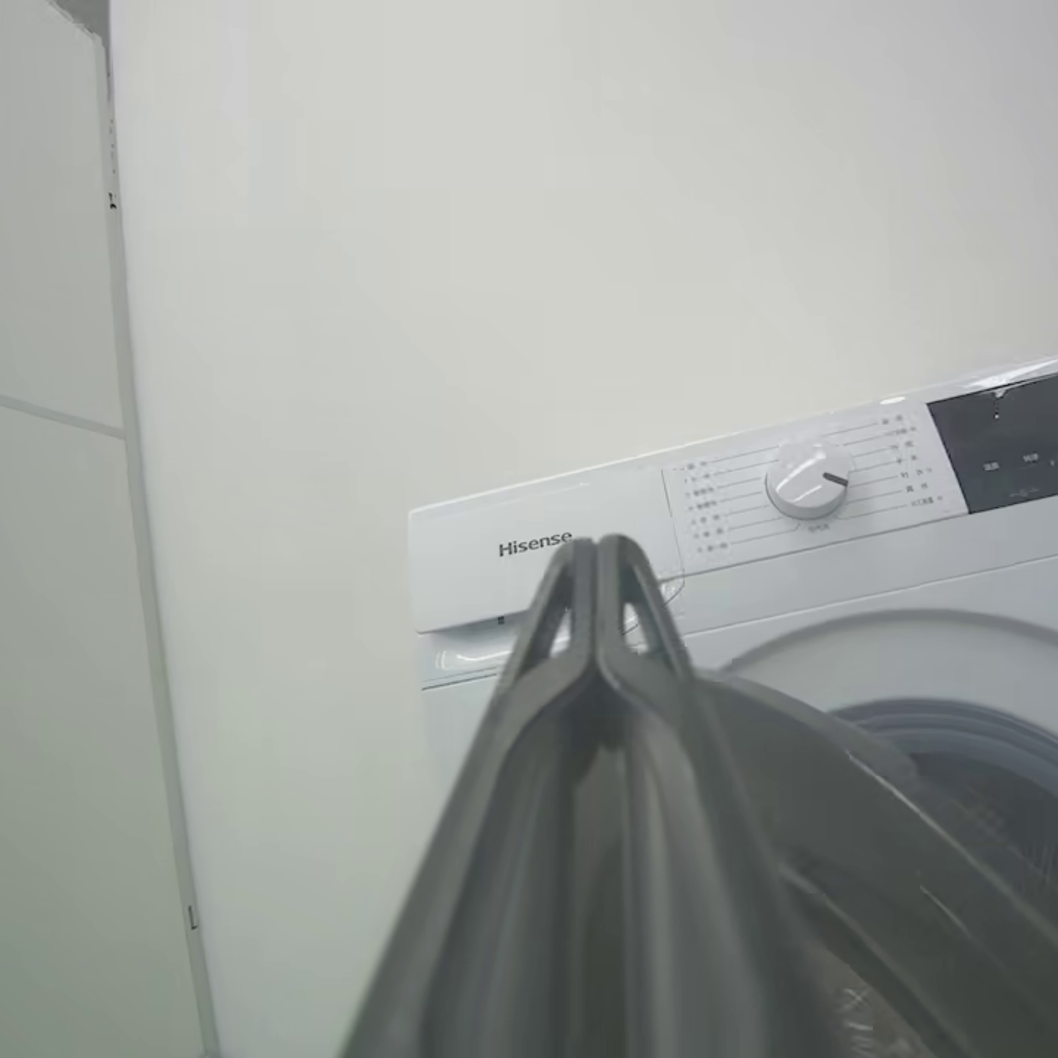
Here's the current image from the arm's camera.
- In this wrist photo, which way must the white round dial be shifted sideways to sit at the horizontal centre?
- Left
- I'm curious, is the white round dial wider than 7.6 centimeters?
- No
